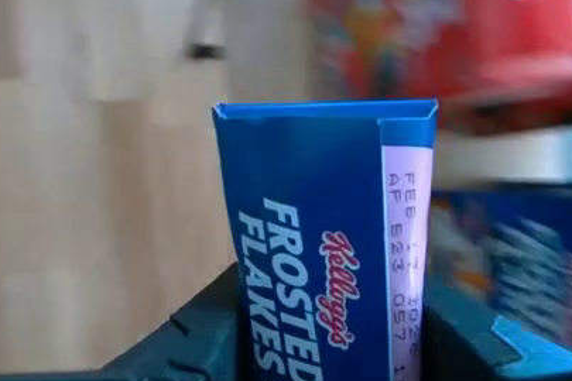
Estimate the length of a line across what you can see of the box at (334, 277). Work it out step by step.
True size ~ 2.8 cm
Opposite edges: (240, 277), (421, 277)
Apparent size = 421 - 240 = 181 px
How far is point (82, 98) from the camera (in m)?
0.337
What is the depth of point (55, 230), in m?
0.336
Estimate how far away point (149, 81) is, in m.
0.349
